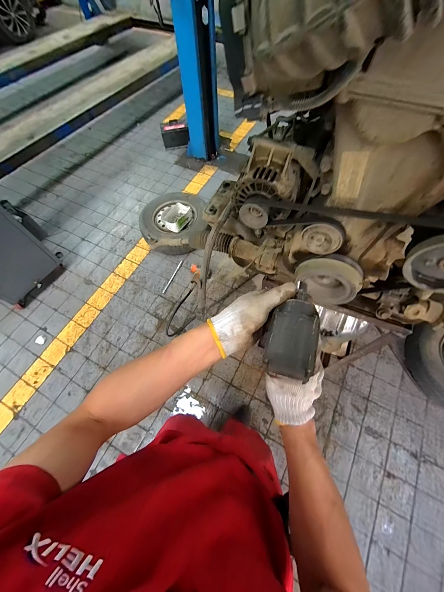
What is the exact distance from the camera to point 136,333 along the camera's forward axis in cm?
167.2

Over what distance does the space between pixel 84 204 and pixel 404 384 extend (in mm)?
2972

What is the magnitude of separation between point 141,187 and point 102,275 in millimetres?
1086

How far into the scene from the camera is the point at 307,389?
0.349 meters

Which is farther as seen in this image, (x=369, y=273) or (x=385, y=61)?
(x=369, y=273)

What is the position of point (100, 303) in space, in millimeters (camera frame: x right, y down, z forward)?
(-934, 58, 1797)

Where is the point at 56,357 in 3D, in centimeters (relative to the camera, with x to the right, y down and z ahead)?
(-115.6, 42.9, 162.2)

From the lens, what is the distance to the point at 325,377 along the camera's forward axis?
1.478 meters

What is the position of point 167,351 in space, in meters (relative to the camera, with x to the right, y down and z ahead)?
(-0.084, 0.086, 0.362)

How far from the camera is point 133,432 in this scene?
137.6 cm

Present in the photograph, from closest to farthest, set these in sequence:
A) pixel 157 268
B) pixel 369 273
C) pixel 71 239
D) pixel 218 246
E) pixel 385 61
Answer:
pixel 385 61 → pixel 369 273 → pixel 218 246 → pixel 157 268 → pixel 71 239

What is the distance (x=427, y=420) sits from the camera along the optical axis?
1.345 meters

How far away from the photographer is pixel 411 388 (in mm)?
1428

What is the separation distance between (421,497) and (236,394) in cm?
105.3

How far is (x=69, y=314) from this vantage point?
1747mm

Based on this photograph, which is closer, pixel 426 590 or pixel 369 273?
pixel 369 273

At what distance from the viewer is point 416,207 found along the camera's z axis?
0.336 metres

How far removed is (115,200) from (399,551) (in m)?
3.088

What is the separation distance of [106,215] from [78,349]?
131.1cm

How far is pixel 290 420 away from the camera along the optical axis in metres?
0.353

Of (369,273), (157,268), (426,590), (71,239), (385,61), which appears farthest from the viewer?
(71,239)

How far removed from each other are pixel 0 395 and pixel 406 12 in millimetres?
2217

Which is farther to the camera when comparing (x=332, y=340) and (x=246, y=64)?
(x=332, y=340)
